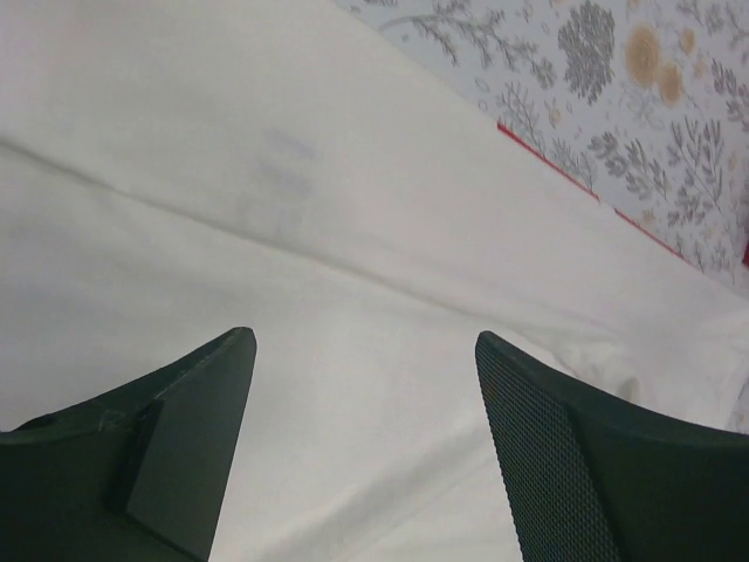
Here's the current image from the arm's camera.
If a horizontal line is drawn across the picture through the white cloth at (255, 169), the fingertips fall below it.
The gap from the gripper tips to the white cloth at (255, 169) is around 10.4 cm.
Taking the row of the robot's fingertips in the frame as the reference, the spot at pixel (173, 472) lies below it.
